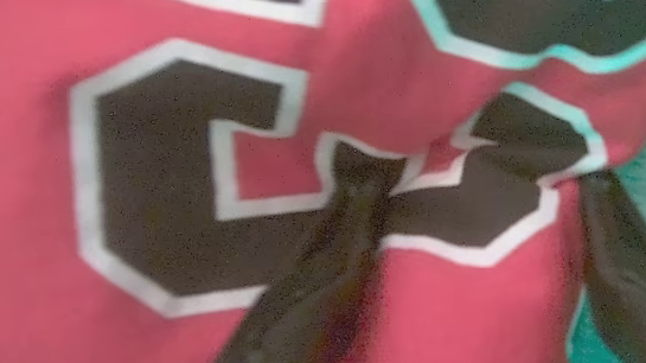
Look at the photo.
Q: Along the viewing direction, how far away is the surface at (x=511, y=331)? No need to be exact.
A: The surface at (x=511, y=331) sits about 8 centimetres away.
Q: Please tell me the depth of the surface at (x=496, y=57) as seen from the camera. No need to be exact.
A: The surface at (x=496, y=57) sits about 8 centimetres away.
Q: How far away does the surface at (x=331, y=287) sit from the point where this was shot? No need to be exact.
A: Roughly 9 centimetres from the viewpoint.
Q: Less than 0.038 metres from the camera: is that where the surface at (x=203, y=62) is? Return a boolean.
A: False
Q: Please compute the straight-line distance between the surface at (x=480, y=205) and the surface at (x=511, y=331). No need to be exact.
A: Roughly 2 centimetres in a straight line.
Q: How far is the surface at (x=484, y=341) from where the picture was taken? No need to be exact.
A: I'd estimate 8 centimetres.
